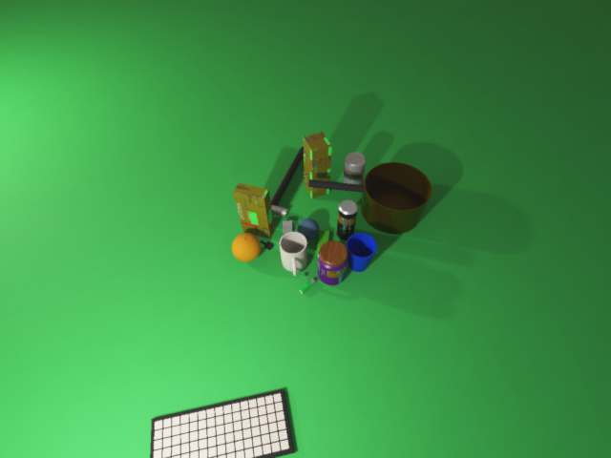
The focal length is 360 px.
The cup at (360, 249) — depth (metres)?
Answer: 1.046
what is the distance from camera to the pot at (390, 194) minus the distance to the keyboard at (226, 429)
I need it in metres.
Answer: 0.417
Need depth of the hammer at (284, 185) from the camera. I need it in metres.
Answer: 1.212
Please report the distance between the lens and the surface at (217, 406). I need it in metres.
Answer: 0.820
i need the depth for the surface at (323, 231)
I need it in metres.
Answer: 1.098
How far away from the viewer does the surface at (271, 284) sit (metres)?
Answer: 1.018
